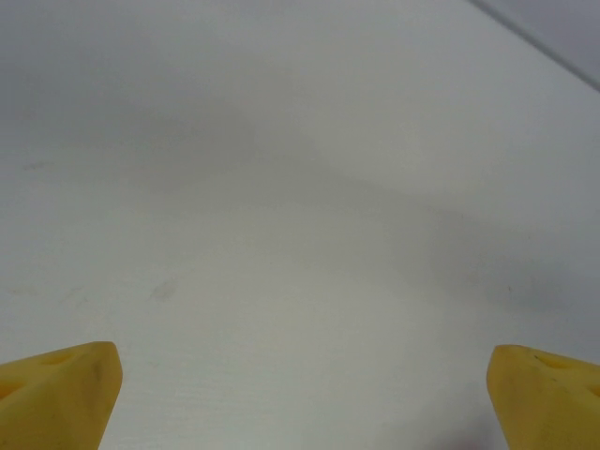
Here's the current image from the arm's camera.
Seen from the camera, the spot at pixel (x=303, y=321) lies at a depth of 0.263 meters.
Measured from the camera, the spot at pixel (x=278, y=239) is 0.265 meters away.
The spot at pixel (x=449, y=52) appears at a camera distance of 0.395 meters.
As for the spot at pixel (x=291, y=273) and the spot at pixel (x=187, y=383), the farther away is the spot at pixel (x=291, y=273).
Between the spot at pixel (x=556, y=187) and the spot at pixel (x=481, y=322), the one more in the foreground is the spot at pixel (x=481, y=322).
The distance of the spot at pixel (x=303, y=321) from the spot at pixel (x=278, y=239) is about 0.061 meters.
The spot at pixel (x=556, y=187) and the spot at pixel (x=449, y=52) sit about 0.215 meters from each other.
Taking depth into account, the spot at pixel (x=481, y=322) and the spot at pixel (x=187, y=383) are 0.273 meters apart.
